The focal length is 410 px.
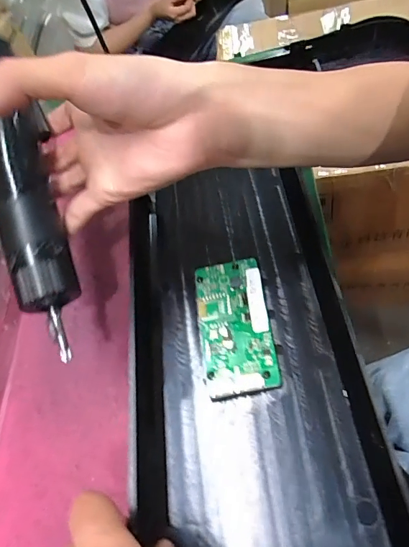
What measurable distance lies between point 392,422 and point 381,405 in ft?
0.061

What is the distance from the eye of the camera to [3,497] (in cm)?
28.2

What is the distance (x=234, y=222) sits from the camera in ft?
1.106

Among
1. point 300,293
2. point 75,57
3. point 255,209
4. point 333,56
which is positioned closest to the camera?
point 75,57

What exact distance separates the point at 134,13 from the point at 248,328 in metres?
1.090

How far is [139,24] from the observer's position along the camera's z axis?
3.362 feet

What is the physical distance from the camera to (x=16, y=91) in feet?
0.634

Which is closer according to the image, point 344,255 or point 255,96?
point 255,96

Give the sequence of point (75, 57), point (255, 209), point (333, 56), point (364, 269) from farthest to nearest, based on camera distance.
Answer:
point (364, 269)
point (333, 56)
point (255, 209)
point (75, 57)

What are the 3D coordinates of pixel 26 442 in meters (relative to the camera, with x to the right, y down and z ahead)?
(-0.117, 0.110, 0.295)

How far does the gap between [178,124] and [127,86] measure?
31 mm

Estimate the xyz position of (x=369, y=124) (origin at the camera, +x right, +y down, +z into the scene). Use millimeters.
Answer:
(109, -99, 255)

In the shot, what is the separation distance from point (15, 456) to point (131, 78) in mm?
250

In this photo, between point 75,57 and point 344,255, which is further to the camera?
point 344,255

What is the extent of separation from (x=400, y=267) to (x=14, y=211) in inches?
33.91

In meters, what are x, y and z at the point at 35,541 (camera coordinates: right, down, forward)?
(-0.097, 0.153, 0.264)

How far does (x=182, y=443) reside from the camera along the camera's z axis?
27.1cm

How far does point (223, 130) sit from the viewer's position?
0.209 m

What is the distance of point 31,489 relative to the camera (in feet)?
0.916

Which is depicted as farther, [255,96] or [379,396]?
[379,396]

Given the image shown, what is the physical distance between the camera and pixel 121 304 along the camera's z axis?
325 millimetres

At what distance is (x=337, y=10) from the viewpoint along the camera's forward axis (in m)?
0.866

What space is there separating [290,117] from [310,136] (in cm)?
2.3
